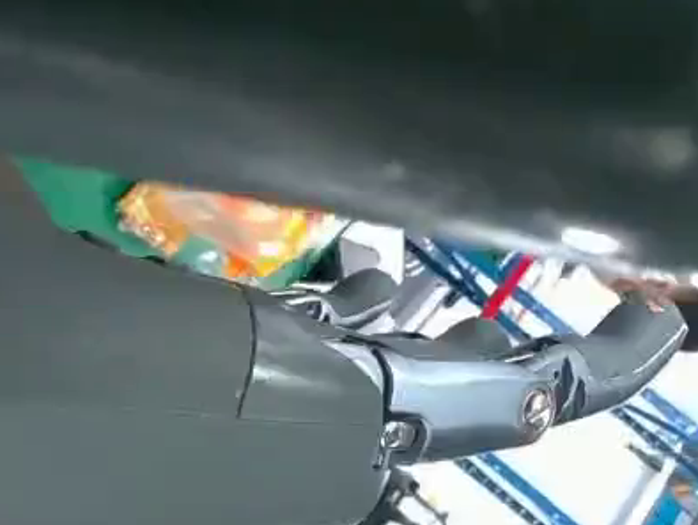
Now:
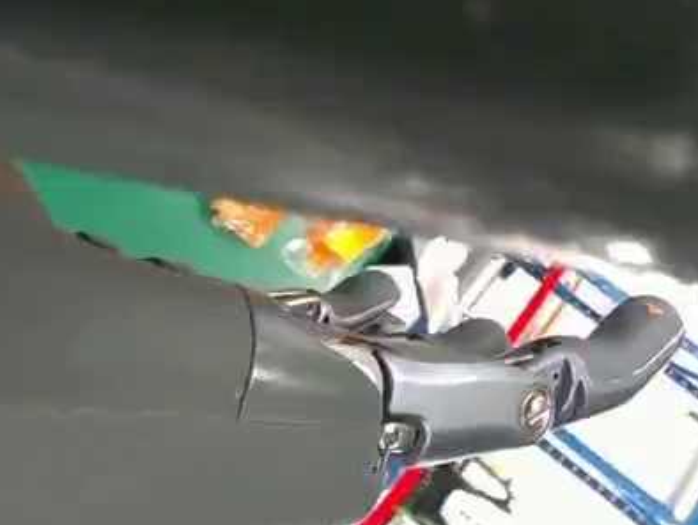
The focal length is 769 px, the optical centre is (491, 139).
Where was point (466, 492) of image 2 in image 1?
[401, 524]
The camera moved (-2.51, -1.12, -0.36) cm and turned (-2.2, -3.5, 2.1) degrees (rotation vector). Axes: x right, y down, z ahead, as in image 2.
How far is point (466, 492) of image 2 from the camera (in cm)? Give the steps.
In image 1: (401, 524)
Lens distortion: small
Without the rotation = (401, 524) rotated by (2.2, 3.5, -2.1) degrees = (463, 488)
Shift in y = 488 - 492 = -4 px, too small to triangulate
Depth by eye ~ 414.2 cm
